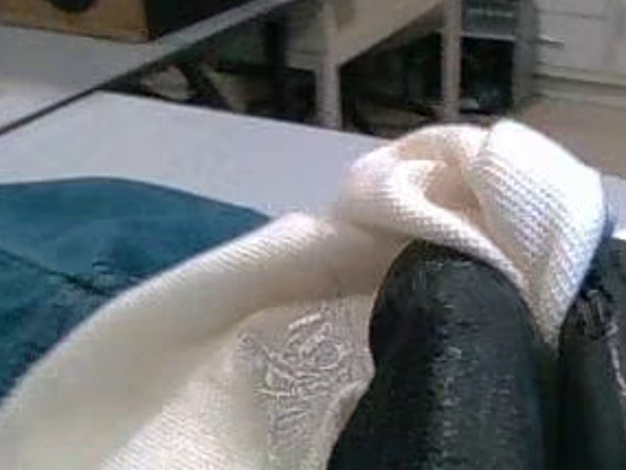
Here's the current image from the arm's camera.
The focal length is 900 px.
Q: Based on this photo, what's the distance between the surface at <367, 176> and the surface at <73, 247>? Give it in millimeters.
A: 241
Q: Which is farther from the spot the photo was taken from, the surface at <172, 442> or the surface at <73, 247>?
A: surface at <73, 247>
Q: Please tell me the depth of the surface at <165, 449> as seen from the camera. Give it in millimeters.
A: 113
